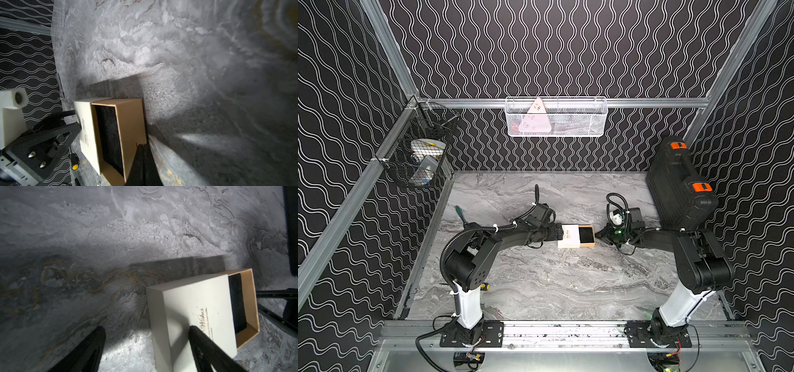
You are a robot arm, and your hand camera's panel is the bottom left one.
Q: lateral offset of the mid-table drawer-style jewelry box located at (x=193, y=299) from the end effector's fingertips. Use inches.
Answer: 1.7 in right
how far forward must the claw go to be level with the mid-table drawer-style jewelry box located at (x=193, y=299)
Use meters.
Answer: Approximately 0.014 m
